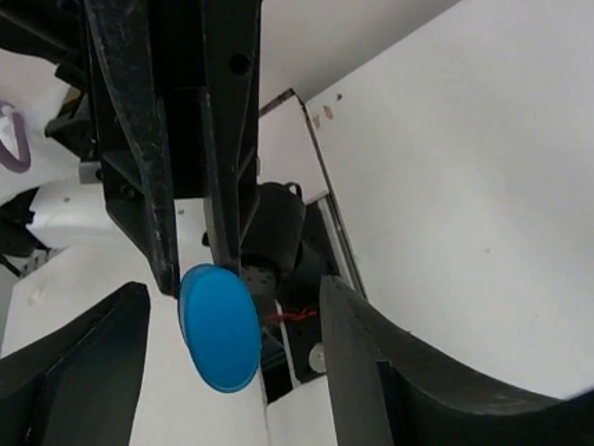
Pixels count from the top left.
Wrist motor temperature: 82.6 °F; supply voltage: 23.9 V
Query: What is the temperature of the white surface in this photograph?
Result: The temperature of the white surface cannot be determined from the photograph.
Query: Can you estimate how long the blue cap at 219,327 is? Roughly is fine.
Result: 1 inch.
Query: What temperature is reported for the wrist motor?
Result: The reported wrist motor temperature is 82.6 °F.
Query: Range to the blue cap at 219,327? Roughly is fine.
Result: 5 inches.
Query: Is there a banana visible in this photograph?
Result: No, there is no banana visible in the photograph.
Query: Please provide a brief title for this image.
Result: Black Jaws Gripping a Rounded Blue Object
